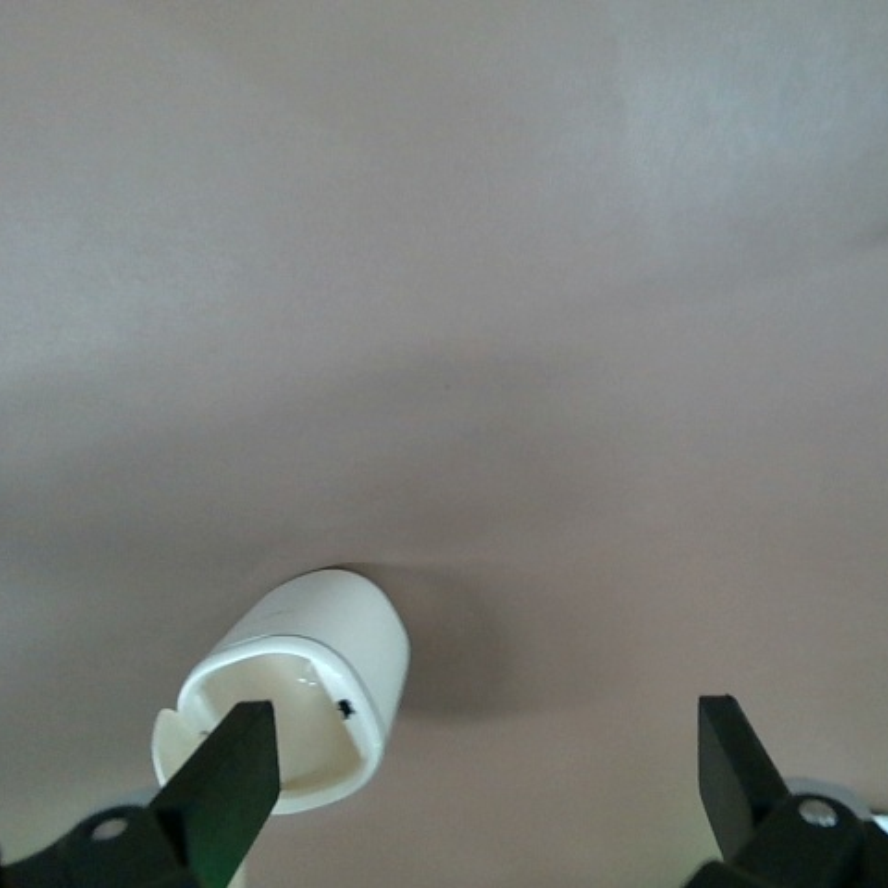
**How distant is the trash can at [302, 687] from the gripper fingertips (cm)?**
39.9cm

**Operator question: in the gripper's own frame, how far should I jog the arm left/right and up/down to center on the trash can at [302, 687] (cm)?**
16.0cm left, then 16.1cm down

